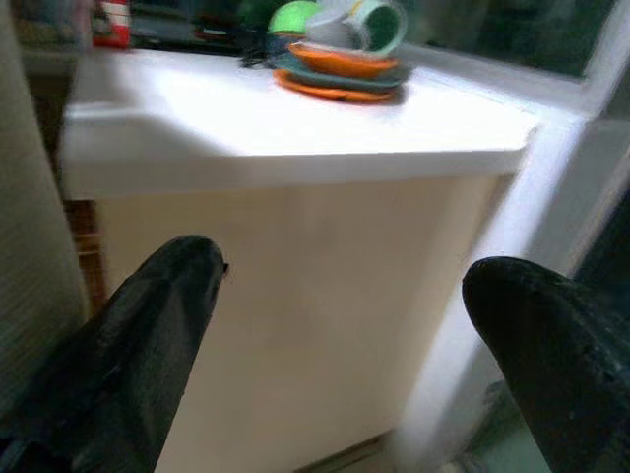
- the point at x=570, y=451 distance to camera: 6.8 centimetres
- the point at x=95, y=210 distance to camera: 33.2 centimetres
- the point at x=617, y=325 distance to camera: 6.5 centimetres
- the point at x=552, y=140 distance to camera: 49.6 centimetres
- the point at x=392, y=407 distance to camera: 81.9 centimetres
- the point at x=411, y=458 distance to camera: 84.1 centimetres
